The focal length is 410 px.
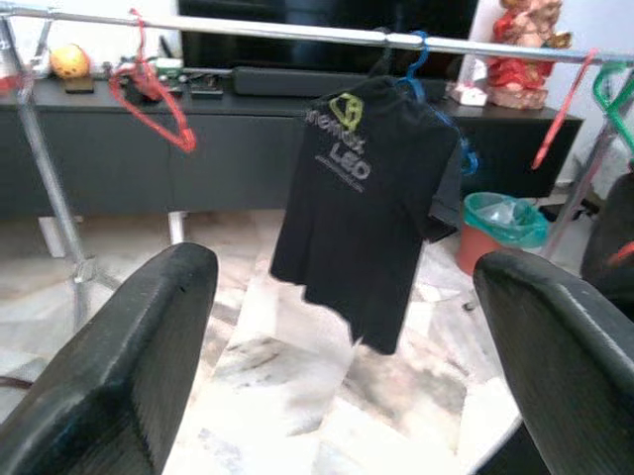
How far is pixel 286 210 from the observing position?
982 mm

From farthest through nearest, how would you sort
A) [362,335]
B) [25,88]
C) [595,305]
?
[362,335] → [25,88] → [595,305]

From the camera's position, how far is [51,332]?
105.6 centimetres

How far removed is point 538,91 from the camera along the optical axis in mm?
1535

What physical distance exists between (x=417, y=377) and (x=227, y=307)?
58.5cm

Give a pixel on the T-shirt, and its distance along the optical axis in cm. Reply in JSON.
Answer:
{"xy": [363, 197], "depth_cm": 76.4}

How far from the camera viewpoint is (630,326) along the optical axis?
65 mm

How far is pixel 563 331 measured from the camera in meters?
0.068

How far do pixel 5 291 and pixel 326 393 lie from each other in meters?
0.987

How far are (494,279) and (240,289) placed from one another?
1233 millimetres

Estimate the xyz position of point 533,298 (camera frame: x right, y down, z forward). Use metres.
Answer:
(0.041, 0.012, 0.076)

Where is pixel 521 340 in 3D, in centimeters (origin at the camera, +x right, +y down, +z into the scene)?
(4.2, 2.1, 8.1)

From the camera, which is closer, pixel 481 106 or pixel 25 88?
pixel 25 88

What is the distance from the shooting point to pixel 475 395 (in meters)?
1.014

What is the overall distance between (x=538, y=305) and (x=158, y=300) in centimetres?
7.0

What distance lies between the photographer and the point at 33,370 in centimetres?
95.7

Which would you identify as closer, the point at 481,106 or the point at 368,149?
the point at 368,149

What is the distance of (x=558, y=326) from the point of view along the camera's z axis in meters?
0.069
